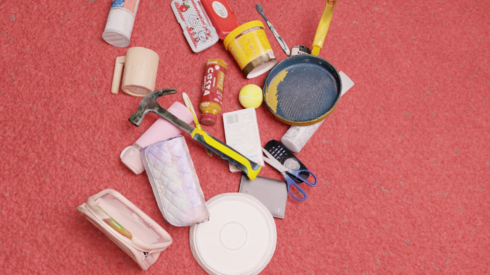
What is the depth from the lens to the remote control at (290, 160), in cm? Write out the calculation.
Edge pixels: (270, 140), (306, 179)
True span across the line of sight ≈ 13.6 cm
Span in pixels = √((306 − 270)² + (179 − 140)²) = 53 px
Focal length ≈ 350 px
Depth = focal length × true span ÷ span in pixels = 350 × 13.6 ÷ 53 = 89.8 cm
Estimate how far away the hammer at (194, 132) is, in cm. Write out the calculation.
Edge pixels: (137, 109), (262, 167)
True span across the line of sight ≈ 32.5 cm
Span in pixels = √((262 − 137)² + (167 − 109)²) = 138 px
Depth = focal length × true span ÷ span in pixels = 350 × 32.5 ÷ 138 = 82.4 cm
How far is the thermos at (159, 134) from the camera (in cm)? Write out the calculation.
Edge pixels: (126, 167), (186, 107)
True span across the line of sight ≈ 20.8 cm
Span in pixels = √((186 − 126)² + (167 − 107)²) = 85 px
Depth = focal length × true span ÷ span in pixels = 350 × 20.8 ÷ 85 = 85.6 cm
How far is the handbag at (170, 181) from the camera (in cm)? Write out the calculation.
Edge pixels: (160, 141), (189, 225)
True span across the line of sight ≈ 19.8 cm
Span in pixels = √((189 − 160)² + (225 − 141)²) = 89 px
Depth = focal length × true span ÷ span in pixels = 350 × 19.8 ÷ 89 = 77.9 cm
